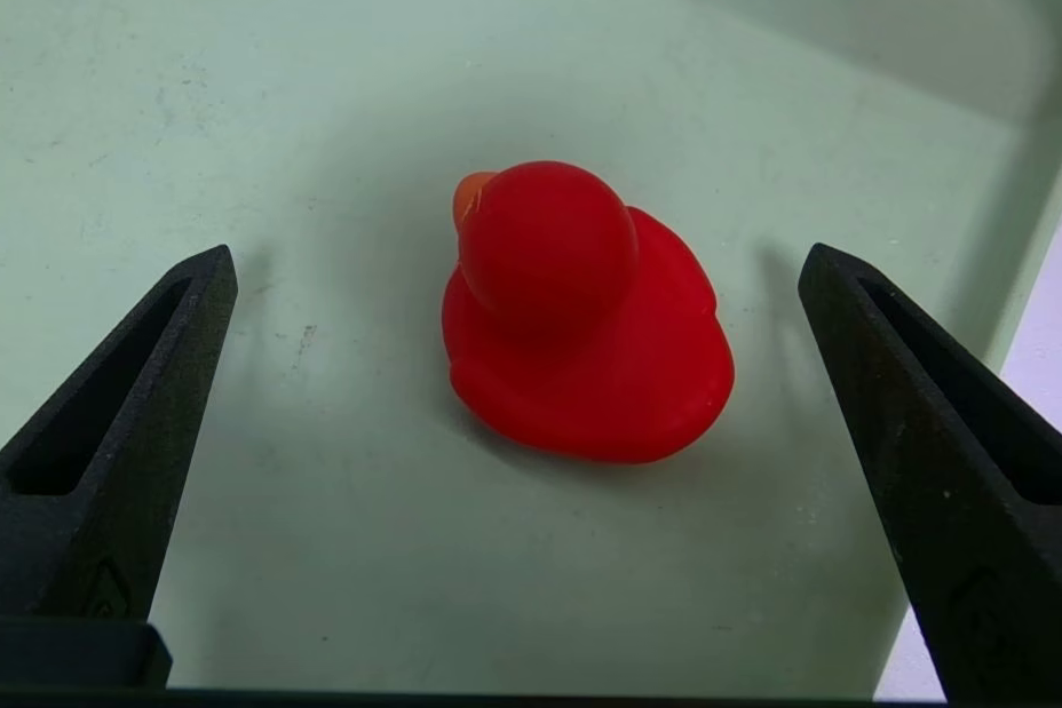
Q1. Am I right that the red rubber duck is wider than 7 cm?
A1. no

